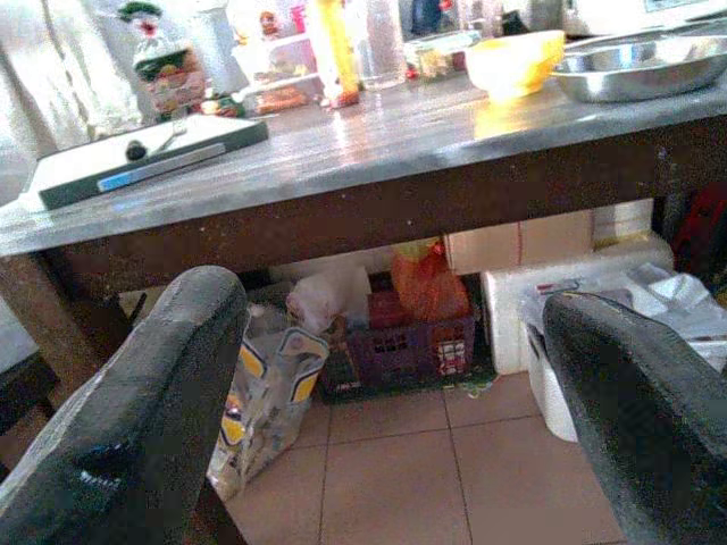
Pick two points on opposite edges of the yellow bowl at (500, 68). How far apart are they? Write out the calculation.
True size ≈ 9.7 cm
Edges: (468, 73), (561, 59)
Size in pixels = √((561 − 468)² + (73 − 59)²) = 94 px
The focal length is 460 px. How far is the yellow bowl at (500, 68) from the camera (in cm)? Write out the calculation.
Depth = focal length × true size / size in pixels = 460 × 9.7 / 94 = 47.5 cm
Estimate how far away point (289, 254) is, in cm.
48.0
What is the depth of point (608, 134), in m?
0.390
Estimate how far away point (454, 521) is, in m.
0.857
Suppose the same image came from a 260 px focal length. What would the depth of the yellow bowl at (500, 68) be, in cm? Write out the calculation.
Depth = focal length × true size / size in pixels = 260 × 9.7 / 94 = 26.8 cm
